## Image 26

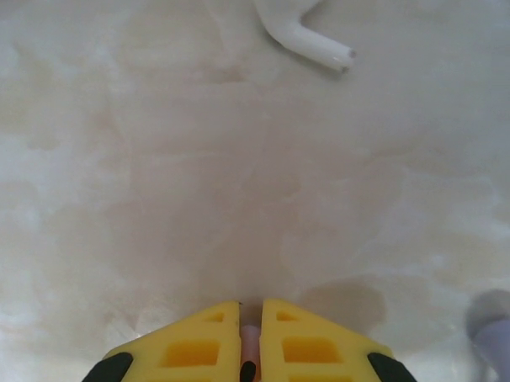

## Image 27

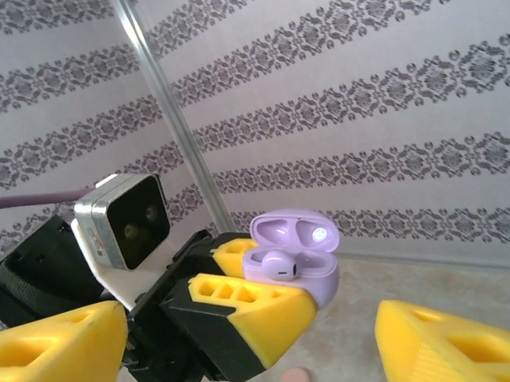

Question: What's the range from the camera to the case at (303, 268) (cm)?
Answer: ~16.2 centimetres

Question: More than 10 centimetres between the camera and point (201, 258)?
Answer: Yes

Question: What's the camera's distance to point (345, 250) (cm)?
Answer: ~80.0 centimetres

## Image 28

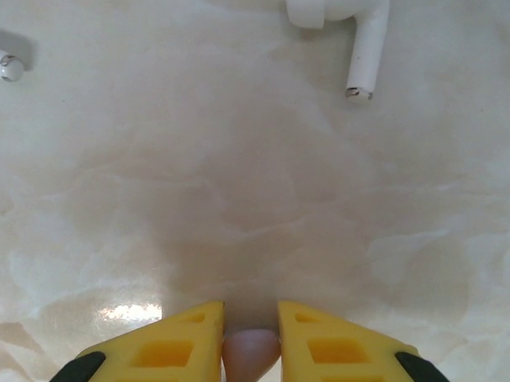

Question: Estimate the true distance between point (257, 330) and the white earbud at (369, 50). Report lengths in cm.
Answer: ~7.5 centimetres

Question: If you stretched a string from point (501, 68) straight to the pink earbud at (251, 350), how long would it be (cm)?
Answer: ~9.3 centimetres

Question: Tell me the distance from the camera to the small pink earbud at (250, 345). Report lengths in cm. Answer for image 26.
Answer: ~8.7 centimetres

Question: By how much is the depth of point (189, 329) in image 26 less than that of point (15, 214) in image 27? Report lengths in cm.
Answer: 57.0 centimetres

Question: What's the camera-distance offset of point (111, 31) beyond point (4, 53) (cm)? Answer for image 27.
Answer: ~16.1 centimetres

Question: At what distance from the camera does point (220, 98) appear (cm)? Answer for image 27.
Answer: ~80.2 centimetres

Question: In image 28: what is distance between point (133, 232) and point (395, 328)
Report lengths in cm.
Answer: ~7.8 centimetres

